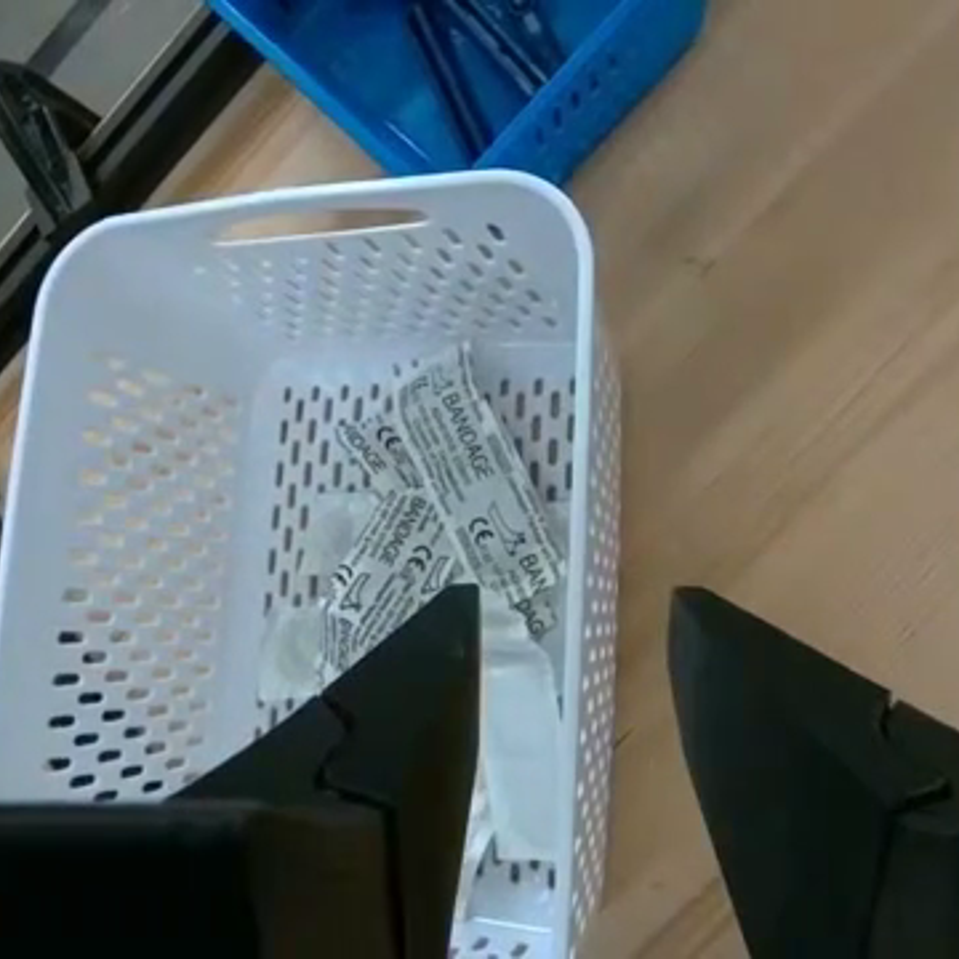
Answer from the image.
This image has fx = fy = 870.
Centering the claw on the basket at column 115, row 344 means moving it 5 inches left and 0 inches up.
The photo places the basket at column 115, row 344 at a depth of 9 inches.
